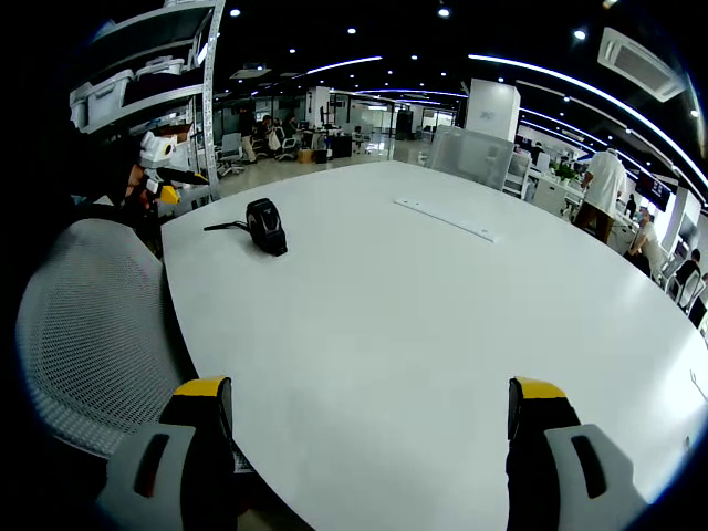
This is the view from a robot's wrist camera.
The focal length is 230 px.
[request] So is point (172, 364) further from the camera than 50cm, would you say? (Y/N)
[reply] N
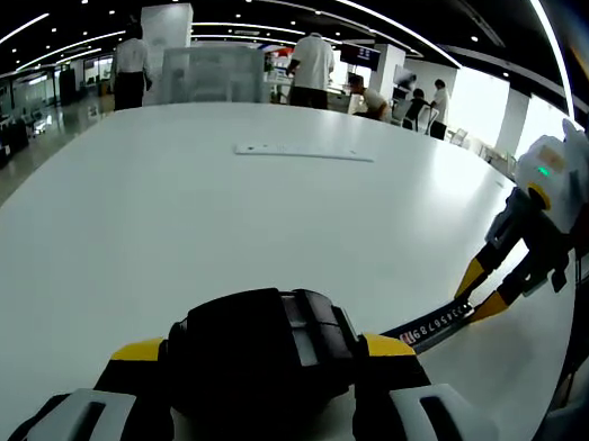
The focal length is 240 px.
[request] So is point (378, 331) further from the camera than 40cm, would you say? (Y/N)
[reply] N
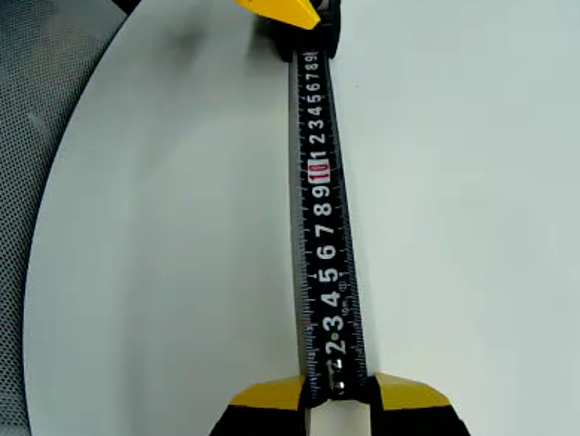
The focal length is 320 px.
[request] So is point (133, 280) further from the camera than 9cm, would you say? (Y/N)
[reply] Y
